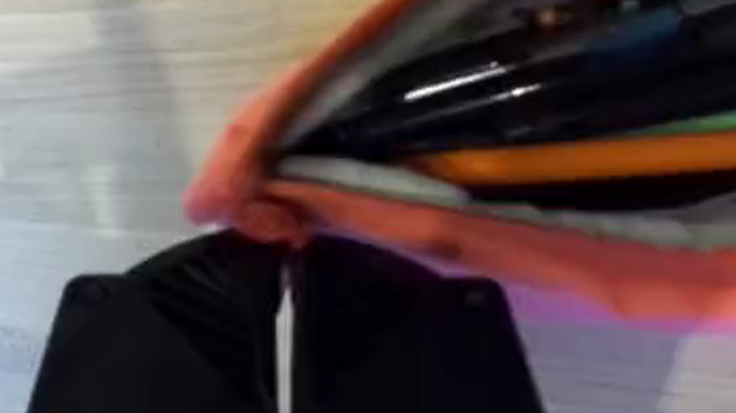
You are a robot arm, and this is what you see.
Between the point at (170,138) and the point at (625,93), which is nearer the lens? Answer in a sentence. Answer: From the camera's viewpoint, the closer of the point at (625,93) and the point at (170,138) is the point at (625,93).
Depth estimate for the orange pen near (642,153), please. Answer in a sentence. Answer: The orange pen near (642,153) appears at a camera distance of 0.211 metres.
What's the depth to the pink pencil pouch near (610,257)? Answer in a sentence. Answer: The pink pencil pouch near (610,257) has a depth from the camera of 0.209 metres.
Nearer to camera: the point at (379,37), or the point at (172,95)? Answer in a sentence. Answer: Measured from the camera, the closer of the point at (379,37) and the point at (172,95) is the point at (379,37).
